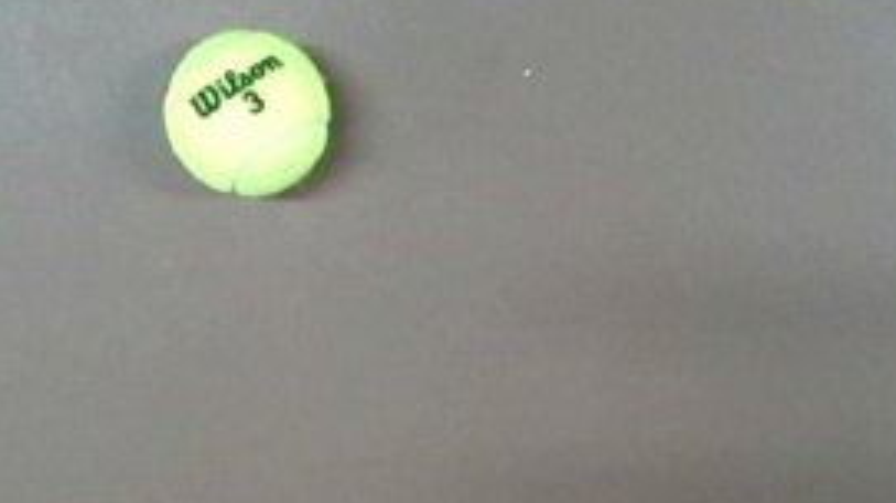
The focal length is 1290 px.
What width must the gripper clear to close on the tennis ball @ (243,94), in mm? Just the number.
66

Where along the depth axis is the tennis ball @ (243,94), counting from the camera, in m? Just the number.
0.511

